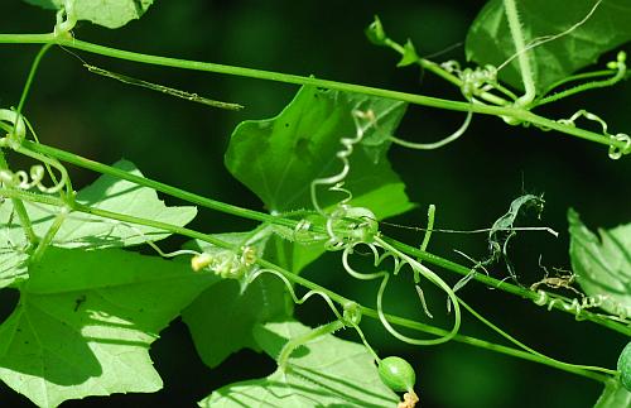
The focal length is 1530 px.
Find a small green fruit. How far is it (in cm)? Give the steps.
Position in the image: (396, 374)
Edges: (380, 361), (413, 387)
Apparent size = √((413 - 380)² + (387 - 361)²) = 42 px
Physical size ≈ 1.1 cm
Distance from the camera = focal length · physical size / apparent size = 1530 · 1.1 / 42 = 40.1 cm
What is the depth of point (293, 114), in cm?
42.5
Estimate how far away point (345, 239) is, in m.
0.405
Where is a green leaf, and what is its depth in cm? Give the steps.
Position in the image: (316, 150)
Edges: (227, 152), (385, 153)
Apparent size = √((385 - 227)² + (153 - 152)²) = 158 px
Physical size ≈ 4.5 cm
Distance from the camera = focal length · physical size / apparent size = 1530 · 4.5 / 158 = 43.6 cm
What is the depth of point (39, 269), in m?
0.409
